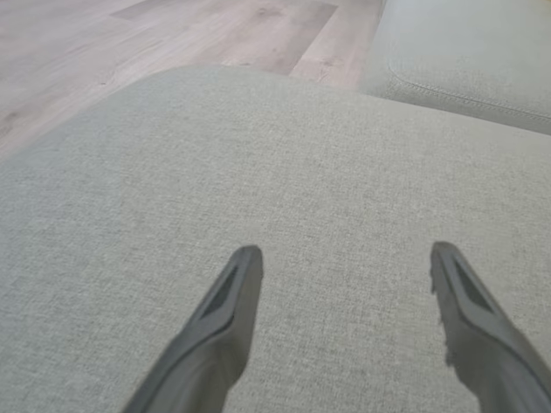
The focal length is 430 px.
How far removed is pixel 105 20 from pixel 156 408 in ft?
5.94

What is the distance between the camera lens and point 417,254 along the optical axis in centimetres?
24.2

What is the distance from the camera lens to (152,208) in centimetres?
26.9

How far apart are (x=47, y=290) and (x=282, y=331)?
0.12 m

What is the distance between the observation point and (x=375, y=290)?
22.1cm

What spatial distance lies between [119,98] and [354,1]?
92.99 inches

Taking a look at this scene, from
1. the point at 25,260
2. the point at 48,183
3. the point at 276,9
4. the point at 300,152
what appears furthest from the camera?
the point at 276,9

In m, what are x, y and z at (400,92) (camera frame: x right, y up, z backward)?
(0.181, 0.166, -0.605)

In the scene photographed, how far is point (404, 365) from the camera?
190 millimetres

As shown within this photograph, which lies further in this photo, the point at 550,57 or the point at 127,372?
the point at 550,57

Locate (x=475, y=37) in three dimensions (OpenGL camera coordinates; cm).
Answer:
(34.5, 29.4, -70.0)

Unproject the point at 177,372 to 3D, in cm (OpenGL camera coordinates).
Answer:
(-1.6, -2.7, -7.2)

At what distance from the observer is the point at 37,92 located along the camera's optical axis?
116.2 cm

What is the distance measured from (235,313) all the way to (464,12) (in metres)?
0.97

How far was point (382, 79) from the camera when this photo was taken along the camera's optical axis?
0.64 metres

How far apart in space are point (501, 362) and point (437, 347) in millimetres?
138

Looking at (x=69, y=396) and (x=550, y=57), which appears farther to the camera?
(x=550, y=57)

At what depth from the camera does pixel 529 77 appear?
602 mm

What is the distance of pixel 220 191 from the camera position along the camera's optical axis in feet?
0.93

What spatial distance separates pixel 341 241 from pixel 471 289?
0.529ft

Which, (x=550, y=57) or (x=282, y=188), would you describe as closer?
(x=282, y=188)

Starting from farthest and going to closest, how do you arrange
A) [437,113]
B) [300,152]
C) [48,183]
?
[437,113] > [300,152] > [48,183]

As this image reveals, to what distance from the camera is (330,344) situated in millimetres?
198
